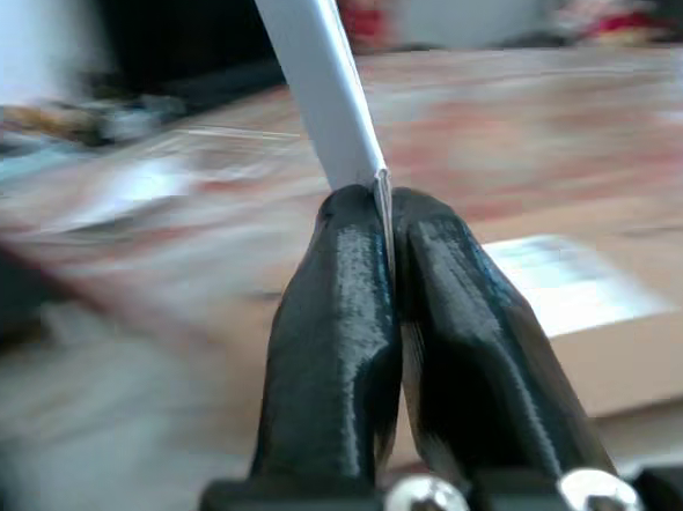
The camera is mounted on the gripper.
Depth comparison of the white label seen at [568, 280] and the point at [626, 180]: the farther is the point at [626, 180].
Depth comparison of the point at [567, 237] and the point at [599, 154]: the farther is the point at [599, 154].
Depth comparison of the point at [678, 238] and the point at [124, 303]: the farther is the point at [124, 303].
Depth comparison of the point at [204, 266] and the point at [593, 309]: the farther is the point at [204, 266].
